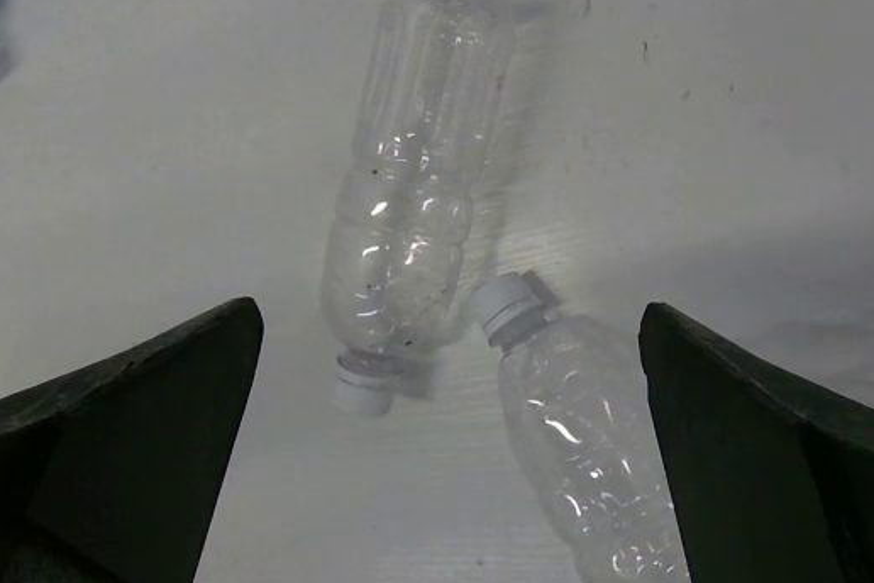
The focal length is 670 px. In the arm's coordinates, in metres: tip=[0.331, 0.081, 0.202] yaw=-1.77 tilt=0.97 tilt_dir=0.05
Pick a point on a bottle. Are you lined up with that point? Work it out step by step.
Bottle: at (444, 38)
Spot straight below the gripper: (593, 292)
Gap right in the image ~ -0.064 m
Gap up in the image ~ 0.121 m
Image right, in the arm's axes = (cos(yaw), sin(yaw)) = (cos(-1.77), sin(-1.77)) = (-0.198, -0.980)
Image up, in the arm's axes = (-sin(yaw), cos(yaw)) = (0.980, -0.198)
Move = gap right * image right + gap up * image up = -0.064 * (-0.198, -0.980) + 0.121 * (0.980, -0.198) = (0.131, 0.039) m
Goal = tip + move = (0.331, 0.081) + (0.131, 0.039) = (0.462, 0.120) m
Distance to move = sqrt(0.131**2 + 0.039**2) = 0.137 m
Lined up (within 0.02 m)? 0.137 >= 0.02, so no
